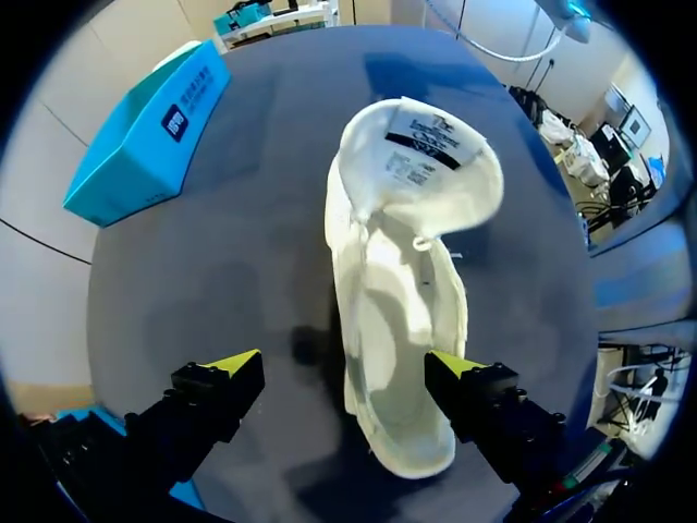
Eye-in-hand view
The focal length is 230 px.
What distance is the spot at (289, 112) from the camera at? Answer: The camera is 30.1 centimetres from the spot at (289, 112).
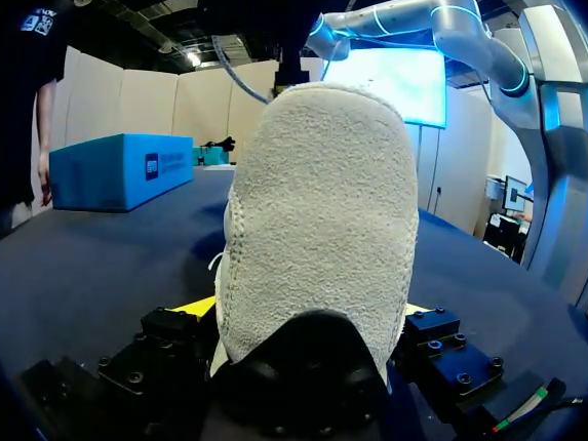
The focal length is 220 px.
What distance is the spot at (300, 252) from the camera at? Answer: The camera is 6.9 centimetres from the spot at (300, 252).
